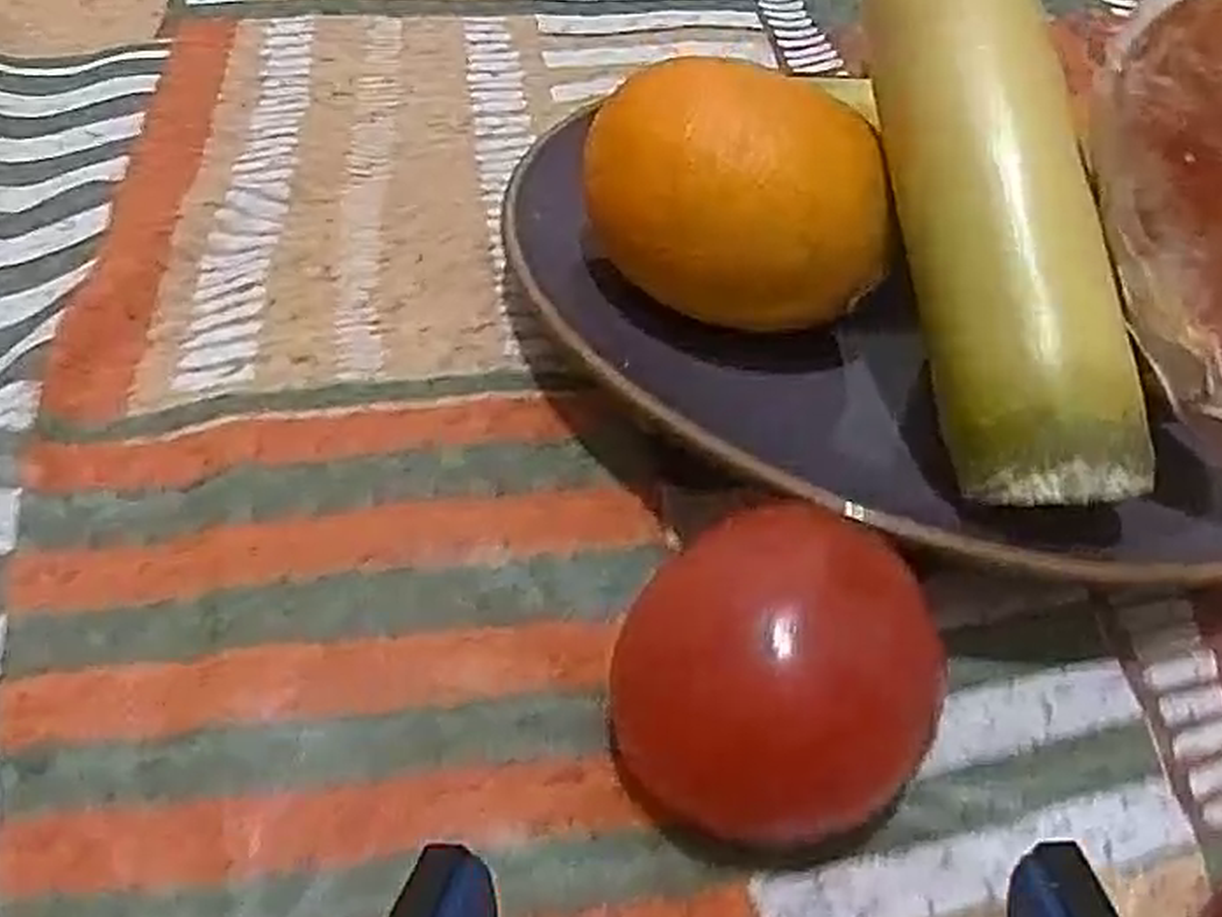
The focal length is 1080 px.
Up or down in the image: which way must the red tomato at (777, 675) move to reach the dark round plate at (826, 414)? up
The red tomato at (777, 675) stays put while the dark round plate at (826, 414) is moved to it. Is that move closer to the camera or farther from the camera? closer
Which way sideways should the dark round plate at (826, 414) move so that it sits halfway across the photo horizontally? left
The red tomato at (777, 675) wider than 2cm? yes
